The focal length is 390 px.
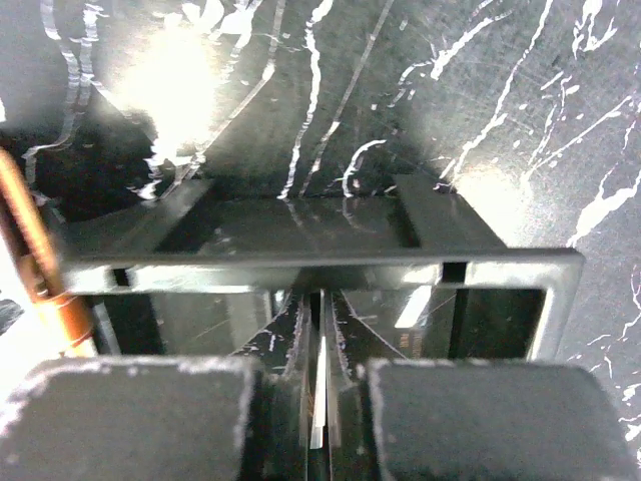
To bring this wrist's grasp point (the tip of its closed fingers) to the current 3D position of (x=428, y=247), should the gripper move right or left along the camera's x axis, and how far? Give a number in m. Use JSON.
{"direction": "right", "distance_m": 0.032}

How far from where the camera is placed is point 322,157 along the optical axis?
16.9 centimetres

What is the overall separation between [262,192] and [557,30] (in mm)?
132

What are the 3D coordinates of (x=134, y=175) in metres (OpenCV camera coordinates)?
(-0.085, -0.031, 0.174)

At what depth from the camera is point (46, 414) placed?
3.2cm

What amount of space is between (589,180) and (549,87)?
1.85 inches

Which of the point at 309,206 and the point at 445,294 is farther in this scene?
the point at 445,294

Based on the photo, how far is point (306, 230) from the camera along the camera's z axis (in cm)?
14.4

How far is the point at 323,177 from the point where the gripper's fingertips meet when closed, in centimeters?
5.4

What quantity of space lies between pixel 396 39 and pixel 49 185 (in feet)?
0.54

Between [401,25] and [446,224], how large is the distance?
7.8cm

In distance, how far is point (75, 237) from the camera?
130mm

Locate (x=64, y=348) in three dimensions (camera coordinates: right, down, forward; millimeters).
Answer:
(-91, 36, 136)

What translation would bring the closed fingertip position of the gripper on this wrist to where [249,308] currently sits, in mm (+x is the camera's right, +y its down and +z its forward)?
(-37, 13, 52)

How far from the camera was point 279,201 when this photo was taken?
0.571ft

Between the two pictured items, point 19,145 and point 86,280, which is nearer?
point 86,280

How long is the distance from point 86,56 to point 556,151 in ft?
0.64

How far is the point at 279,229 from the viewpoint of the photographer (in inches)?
5.75

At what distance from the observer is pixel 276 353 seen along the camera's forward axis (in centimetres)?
8.4

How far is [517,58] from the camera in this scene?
0.492ft

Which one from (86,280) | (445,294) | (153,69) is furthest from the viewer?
(445,294)

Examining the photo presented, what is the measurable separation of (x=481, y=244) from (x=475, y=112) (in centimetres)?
6.7

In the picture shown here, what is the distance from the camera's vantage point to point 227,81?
15.6cm

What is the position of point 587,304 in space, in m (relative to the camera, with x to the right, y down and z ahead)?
(0.136, 0.031, 0.200)

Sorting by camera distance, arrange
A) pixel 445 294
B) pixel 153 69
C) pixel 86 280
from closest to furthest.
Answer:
pixel 86 280 < pixel 153 69 < pixel 445 294

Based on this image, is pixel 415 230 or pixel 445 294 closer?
pixel 415 230

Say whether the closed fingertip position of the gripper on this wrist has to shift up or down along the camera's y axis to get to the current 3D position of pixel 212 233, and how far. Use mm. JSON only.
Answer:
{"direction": "up", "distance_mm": 23}
